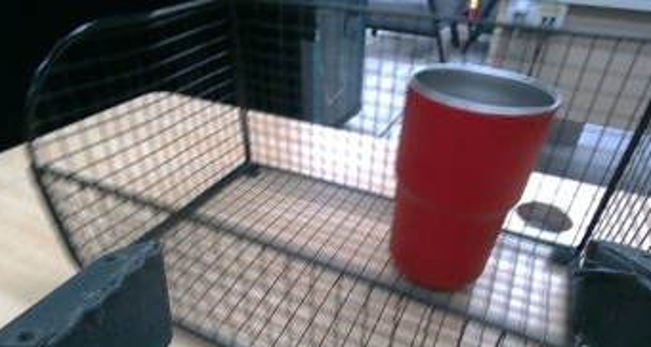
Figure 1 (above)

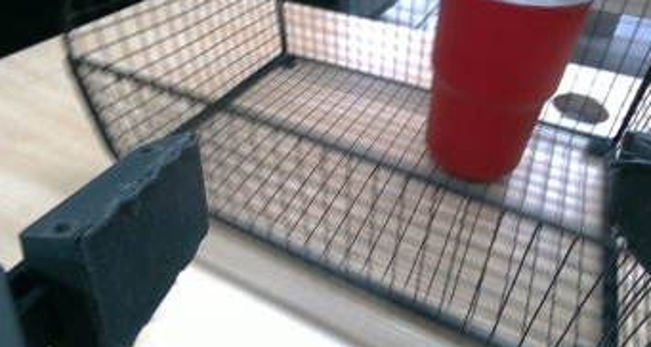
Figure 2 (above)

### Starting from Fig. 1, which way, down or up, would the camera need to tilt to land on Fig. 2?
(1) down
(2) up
1

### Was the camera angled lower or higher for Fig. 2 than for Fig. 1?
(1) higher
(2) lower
2

